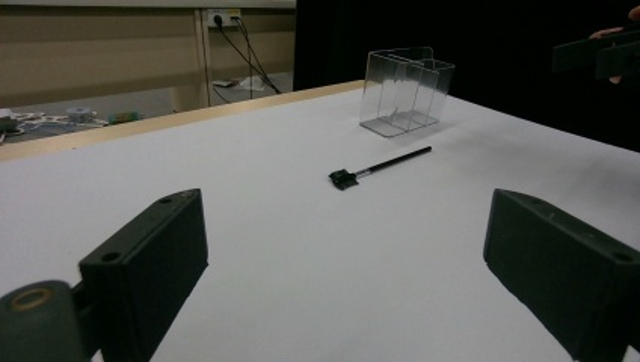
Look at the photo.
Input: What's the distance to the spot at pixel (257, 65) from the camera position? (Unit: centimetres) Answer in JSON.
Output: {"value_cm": 169.3}
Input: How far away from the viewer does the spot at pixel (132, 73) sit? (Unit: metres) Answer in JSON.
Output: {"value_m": 1.424}
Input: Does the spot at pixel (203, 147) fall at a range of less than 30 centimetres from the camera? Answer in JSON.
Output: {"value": false}
